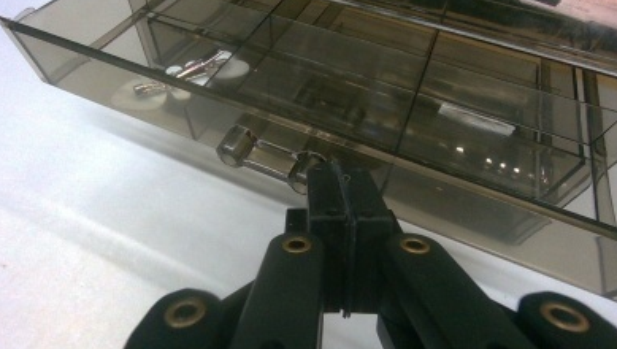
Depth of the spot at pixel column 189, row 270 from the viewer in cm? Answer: 17.0 cm.
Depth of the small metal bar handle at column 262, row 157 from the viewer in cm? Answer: 13.1 cm.
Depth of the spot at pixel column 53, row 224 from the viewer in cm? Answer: 17.8 cm.
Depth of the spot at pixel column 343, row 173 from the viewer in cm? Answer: 10.0 cm.
